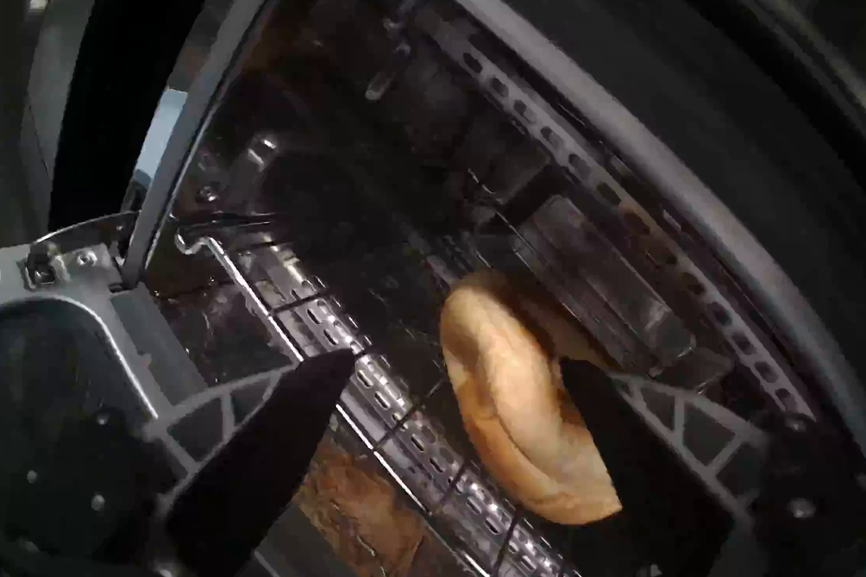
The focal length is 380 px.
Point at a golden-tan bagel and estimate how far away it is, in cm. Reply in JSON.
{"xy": [505, 338], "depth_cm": 12.0}
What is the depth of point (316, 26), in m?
0.113
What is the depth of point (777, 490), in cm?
4.9
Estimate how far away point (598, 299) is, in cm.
37.0
